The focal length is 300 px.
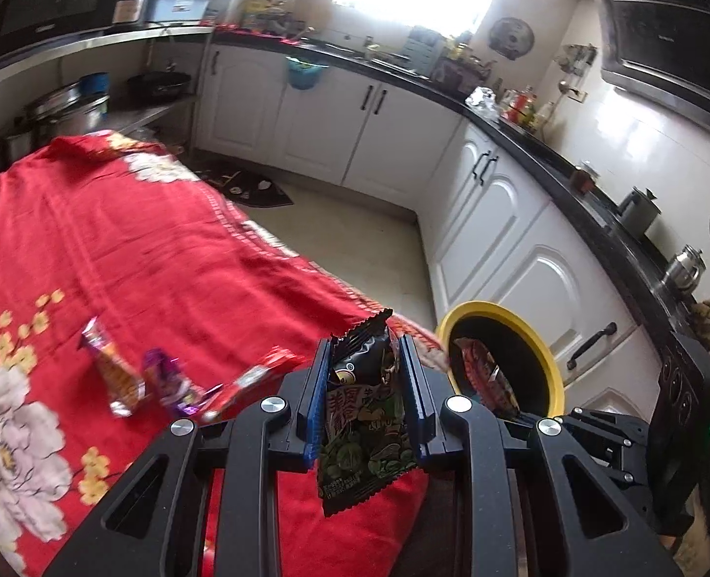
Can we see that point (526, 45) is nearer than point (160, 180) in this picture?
No

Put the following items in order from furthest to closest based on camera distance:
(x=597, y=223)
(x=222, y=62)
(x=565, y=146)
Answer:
(x=565, y=146) > (x=222, y=62) > (x=597, y=223)

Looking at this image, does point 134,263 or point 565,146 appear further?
point 565,146

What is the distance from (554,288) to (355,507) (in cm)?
57.3

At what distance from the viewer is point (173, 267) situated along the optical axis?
0.866ft

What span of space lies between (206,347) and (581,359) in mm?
573

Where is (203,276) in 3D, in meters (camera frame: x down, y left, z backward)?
(-0.011, 0.150, -0.274)

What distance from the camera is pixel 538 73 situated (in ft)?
4.239

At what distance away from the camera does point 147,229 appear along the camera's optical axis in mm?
275

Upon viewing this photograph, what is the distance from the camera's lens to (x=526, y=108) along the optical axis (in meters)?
1.205

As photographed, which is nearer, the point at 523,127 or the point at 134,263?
the point at 134,263

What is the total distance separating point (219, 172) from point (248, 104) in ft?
1.231

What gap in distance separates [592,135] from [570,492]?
1.610 m

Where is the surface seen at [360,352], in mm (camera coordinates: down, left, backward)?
(24, -2, -112)

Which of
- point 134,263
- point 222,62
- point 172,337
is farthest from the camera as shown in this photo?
point 222,62

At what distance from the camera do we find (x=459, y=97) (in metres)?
1.338

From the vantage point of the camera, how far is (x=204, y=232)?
312mm

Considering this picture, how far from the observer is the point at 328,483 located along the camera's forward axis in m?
0.093

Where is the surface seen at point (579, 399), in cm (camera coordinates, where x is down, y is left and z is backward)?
(20.2, -39.4, -39.8)

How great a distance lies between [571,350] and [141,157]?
2.727ft

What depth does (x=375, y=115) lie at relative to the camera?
3.959 feet

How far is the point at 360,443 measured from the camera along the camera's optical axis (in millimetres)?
105

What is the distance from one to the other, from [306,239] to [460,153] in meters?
0.772
